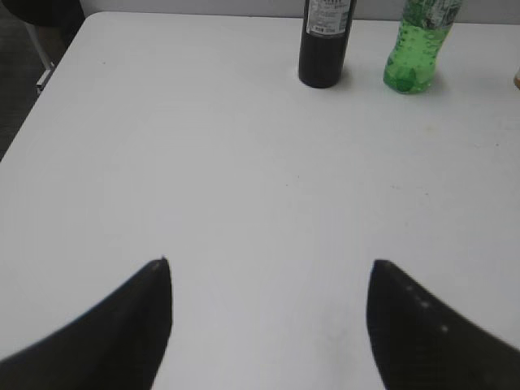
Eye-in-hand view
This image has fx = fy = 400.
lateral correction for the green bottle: right 18.3 centimeters
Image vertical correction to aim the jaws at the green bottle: up
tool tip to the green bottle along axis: 39.2 centimeters
